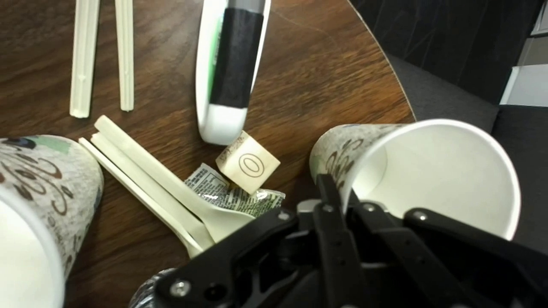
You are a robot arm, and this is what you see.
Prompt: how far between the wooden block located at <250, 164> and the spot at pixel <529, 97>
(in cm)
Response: Just about 193 cm.

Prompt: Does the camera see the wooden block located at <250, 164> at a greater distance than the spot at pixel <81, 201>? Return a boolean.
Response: True

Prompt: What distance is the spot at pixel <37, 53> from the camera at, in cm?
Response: I'd say 19 cm.

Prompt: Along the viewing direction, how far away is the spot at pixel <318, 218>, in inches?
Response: 5 in or so.

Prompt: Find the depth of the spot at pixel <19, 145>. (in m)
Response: I'd estimate 0.15 m.

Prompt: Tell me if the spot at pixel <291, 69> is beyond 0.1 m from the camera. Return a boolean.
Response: True

